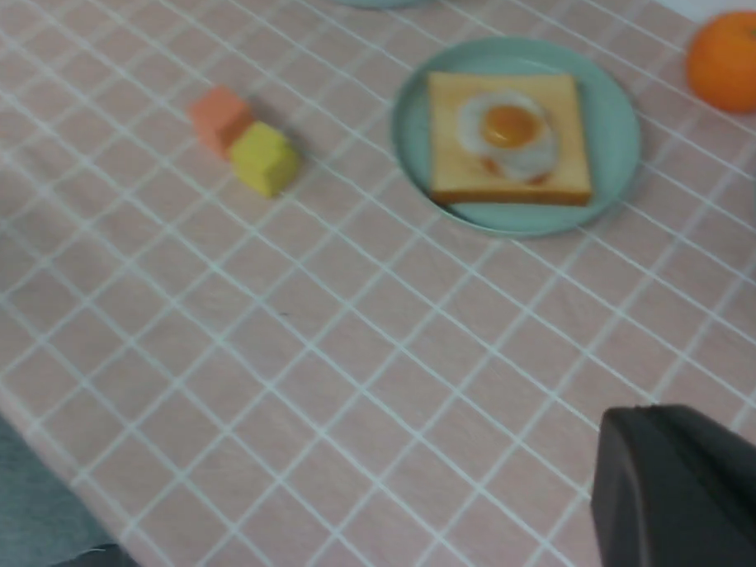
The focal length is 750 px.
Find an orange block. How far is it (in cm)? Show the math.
Pixel: (221, 114)
Edge pixels: (196, 102), (241, 134)
Apparent size = sqrt((241 - 196)**2 + (134 - 102)**2) = 55 px
True size ~ 4.0 cm
Depth = focal length * true size / apparent size = 750 * 4.0 / 55 = 54.5 cm
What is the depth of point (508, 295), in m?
0.529
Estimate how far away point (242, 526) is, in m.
0.462
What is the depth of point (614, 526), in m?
0.092
